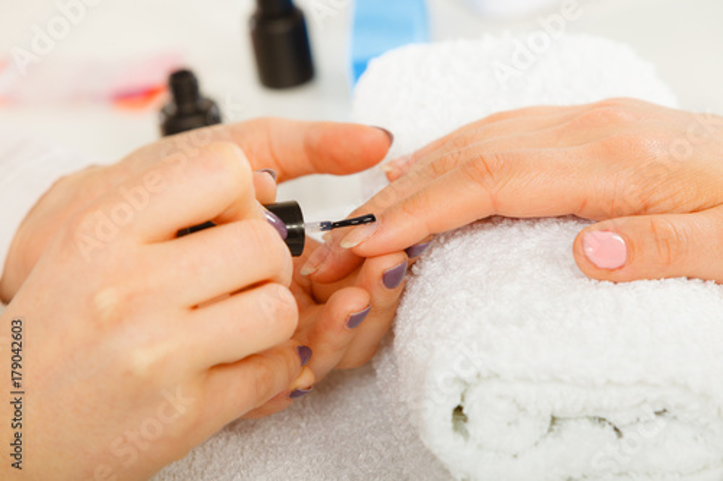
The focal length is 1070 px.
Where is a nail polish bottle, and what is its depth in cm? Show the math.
Pixel: (187, 106)
Endpoints: (184, 70), (190, 129)
Size in pixels = sqrt((190 - 184)**2 + (129 - 70)**2) = 59 px
Physical size ~ 2.4 cm
Depth = focal length * physical size / size in pixels = 1070 * 2.4 / 59 = 43.5 cm
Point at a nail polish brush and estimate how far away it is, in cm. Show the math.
Pixel: (295, 224)
Endpoints: (178, 233), (375, 221)
Size in pixels = sqrt((375 - 178)**2 + (233 - 221)**2) = 197 px
Physical size ~ 5.1 cm
Depth = focal length * physical size / size in pixels = 1070 * 5.1 / 197 = 27.7 cm
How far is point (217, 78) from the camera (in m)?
0.53
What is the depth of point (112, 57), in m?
0.55
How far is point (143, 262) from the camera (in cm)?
24.3
